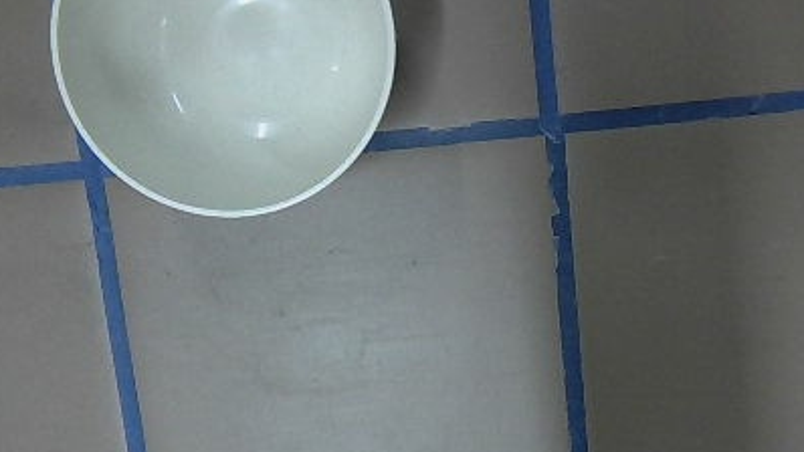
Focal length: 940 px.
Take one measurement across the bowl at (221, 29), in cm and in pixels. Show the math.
Real size ≈ 15.0 cm
Edges: (51, 39), (392, 39)
Size in pixels = 392 - 51 = 341 px
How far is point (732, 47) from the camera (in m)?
0.47
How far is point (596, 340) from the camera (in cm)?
49.9
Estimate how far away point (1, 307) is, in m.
0.50
